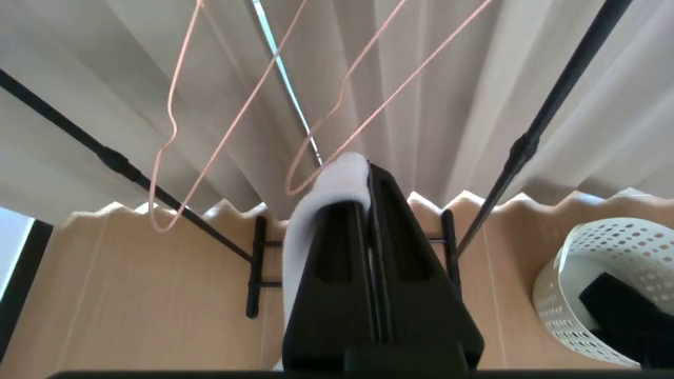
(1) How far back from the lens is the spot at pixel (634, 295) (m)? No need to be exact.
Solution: Around 1.09 m.
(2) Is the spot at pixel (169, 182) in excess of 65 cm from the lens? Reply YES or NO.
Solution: YES.
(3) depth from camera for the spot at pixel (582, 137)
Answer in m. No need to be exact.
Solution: Around 0.91 m.
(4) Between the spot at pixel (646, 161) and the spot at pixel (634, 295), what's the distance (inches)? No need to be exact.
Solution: Around 17 in.
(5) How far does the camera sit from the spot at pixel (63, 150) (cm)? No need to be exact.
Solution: Around 106 cm.
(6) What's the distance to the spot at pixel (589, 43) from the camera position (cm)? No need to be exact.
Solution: Around 35 cm.
